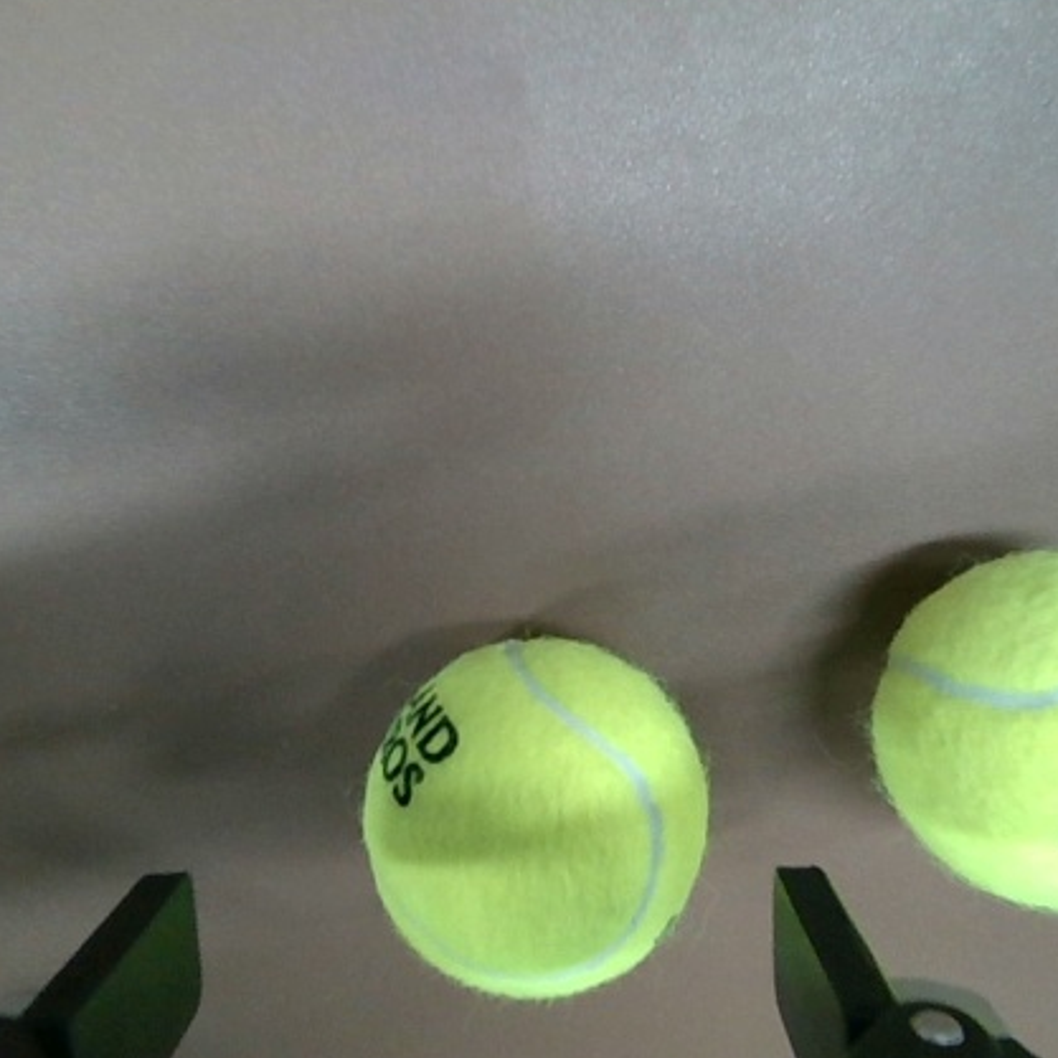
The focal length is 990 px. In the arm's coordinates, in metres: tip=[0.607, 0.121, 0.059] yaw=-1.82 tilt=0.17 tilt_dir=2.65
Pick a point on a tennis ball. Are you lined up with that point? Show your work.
Tennis ball: at (536, 790)
Where the gripper would land: (486, 889)
Offset right in the image: about 0.008 m
Offset up in the image: about 0.017 m
Image right, in the arm's axes = (cos(yaw), sin(yaw)) = (cos(-1.82), sin(-1.82)) = (-0.247, -0.969)
Image up, in the arm's axes = (-sin(yaw), cos(yaw)) = (0.969, -0.247)
Move = offset right * image right + offset up * image up = 0.008 * (-0.247, -0.969) + 0.017 * (0.969, -0.247) = (0.014, -0.012) m
Goal = tip + move = (0.607, 0.121) + (0.014, -0.012) = (0.621, 0.109) m
Distance to move = sqrt(0.014^2 + (-0.012)^2) = 0.018 m
Lined up (within 0.02 m)? 0.018 < 0.02, so yes
